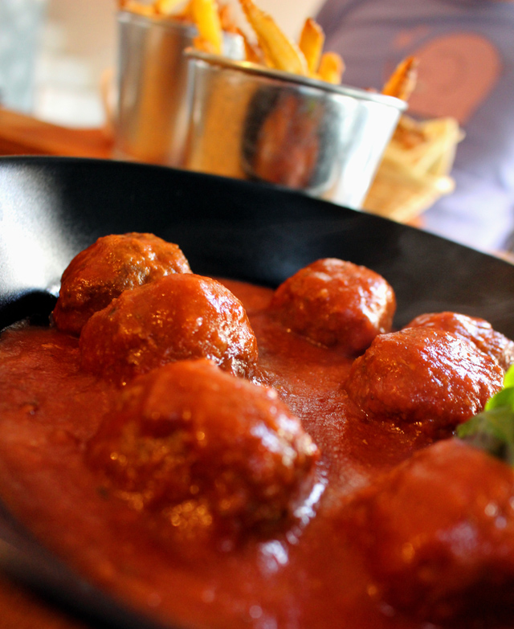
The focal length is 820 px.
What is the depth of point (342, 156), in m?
0.309
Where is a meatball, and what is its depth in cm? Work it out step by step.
Pixel: (204, 448)
Endpoints: (101, 426), (310, 472)
Size in the image = sqrt((310 - 101)**2 + (472 - 426)**2) = 214 px
Actual size ~ 4.7 cm
Distance from the camera = focal length * actual size / size in the image = 820 * 4.7 / 214 = 18.0 cm
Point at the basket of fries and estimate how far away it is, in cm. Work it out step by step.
Pixel: (414, 169)
Endpoints: (384, 215), (447, 117)
Size in the image = sqrt((447 - 384)**2 + (215 - 117)**2) = 117 px
Actual size ~ 5.3 cm
Distance from the camera = focal length * actual size / size in the image = 820 * 5.3 / 117 = 37.1 cm
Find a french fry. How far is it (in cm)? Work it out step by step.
Pixel: (312, 44)
Endpoints: (311, 18), (313, 74)
Size in the image = sqrt((313 - 311)**2 + (74 - 18)**2) = 56 px
Actual size ~ 2.1 cm
Distance from the camera = focal length * actual size / size in the image = 820 * 2.1 / 56 = 30.8 cm
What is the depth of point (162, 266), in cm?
23.1
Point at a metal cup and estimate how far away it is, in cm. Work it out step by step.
Pixel: (285, 128)
Endpoints: (189, 106), (381, 151)
Size in the image = sqrt((381 - 189)**2 + (151 - 106)**2) = 197 px
Actual size ~ 7.3 cm
Distance from the camera = focal length * actual size / size in the image = 820 * 7.3 / 197 = 30.4 cm
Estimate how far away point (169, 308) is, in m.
0.207
